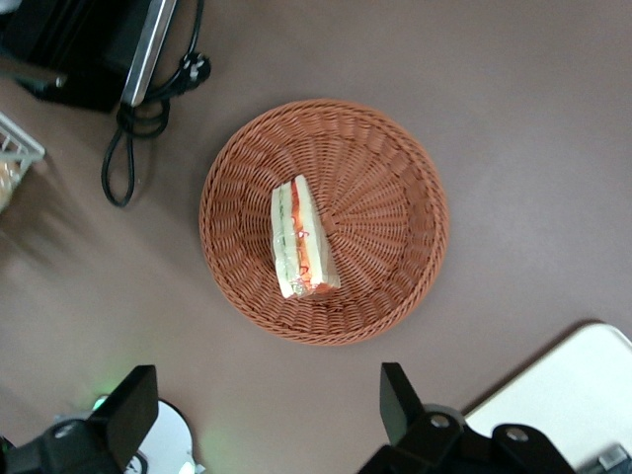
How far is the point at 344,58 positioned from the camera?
458 mm

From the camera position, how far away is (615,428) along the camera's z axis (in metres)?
0.515

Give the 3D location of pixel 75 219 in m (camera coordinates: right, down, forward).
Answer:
(-0.347, -0.032, 0.543)

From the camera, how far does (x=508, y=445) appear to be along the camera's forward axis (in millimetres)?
94

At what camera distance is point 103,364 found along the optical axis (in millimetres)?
588

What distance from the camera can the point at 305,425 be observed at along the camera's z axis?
0.571m

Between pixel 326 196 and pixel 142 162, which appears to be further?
pixel 142 162

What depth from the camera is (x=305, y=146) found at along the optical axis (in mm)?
473

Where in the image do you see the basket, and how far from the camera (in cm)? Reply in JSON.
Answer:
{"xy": [395, 169], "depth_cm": 46.5}

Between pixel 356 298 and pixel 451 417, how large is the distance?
1.311ft

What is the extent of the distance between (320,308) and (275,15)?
14.47 inches

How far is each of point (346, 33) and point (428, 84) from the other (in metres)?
0.115

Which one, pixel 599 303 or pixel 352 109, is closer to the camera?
pixel 352 109

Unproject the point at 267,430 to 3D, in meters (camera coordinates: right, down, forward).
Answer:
(-0.078, 0.286, 0.581)

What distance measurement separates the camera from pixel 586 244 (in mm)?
472

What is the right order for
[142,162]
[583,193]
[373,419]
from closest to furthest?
1. [583,193]
2. [142,162]
3. [373,419]

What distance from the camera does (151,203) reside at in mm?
525
